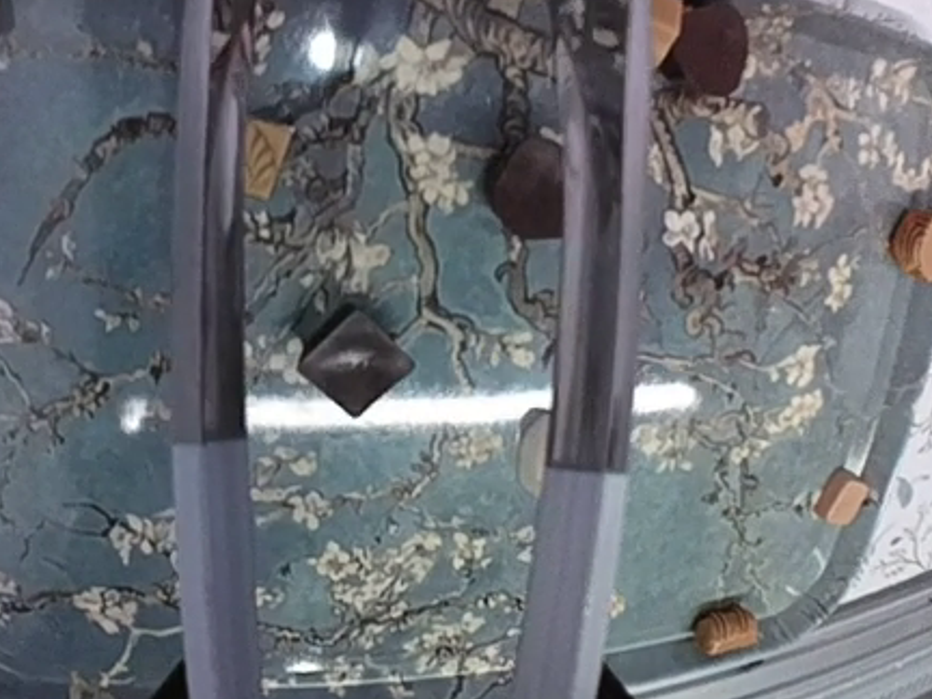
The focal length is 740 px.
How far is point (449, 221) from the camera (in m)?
0.236
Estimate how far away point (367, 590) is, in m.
0.271
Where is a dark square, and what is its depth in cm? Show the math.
Position in the image: (354, 361)
Opposite edges: (325, 393), (386, 332)
Span in the image = √((386 − 325)² + (393 − 332)²) = 86 px
Real span ≈ 2.7 cm
Distance = focal length × real span ÷ span in the image = 740 × 2.7 ÷ 86 = 23.2 cm
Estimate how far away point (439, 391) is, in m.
0.251
